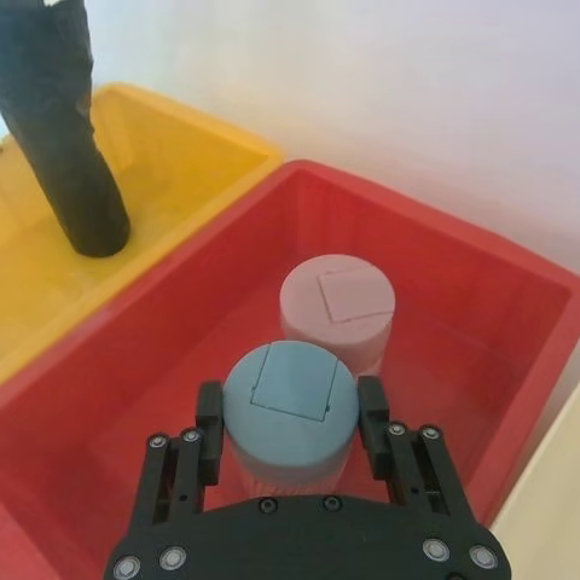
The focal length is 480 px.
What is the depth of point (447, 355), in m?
0.28
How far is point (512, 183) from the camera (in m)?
0.30
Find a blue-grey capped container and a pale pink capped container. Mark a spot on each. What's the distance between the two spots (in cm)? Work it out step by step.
Blue-grey capped container: pixel (289, 417), depth ≈ 15.9 cm
Pale pink capped container: pixel (337, 312), depth ≈ 20.0 cm
Offset in the image plane ≈ 4.0 cm
Depth offset = 20.0 − 15.9 = 4.1 cm
Straight-line distance = √(offset in the image plane² + depth offset²) = √(4.0² + 4.1²) = 5.7 cm
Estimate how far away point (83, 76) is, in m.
0.25
